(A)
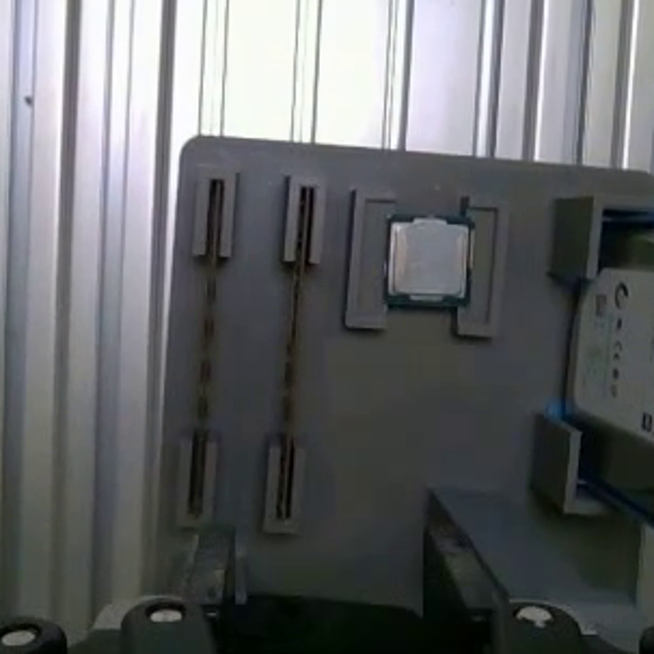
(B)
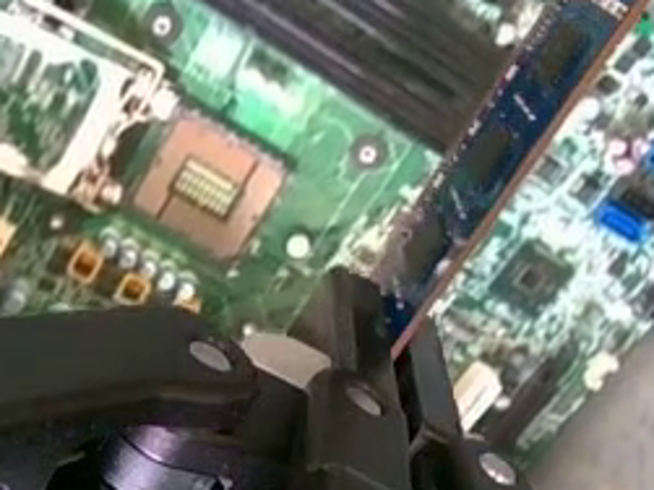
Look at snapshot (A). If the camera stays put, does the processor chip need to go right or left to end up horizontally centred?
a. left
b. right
a
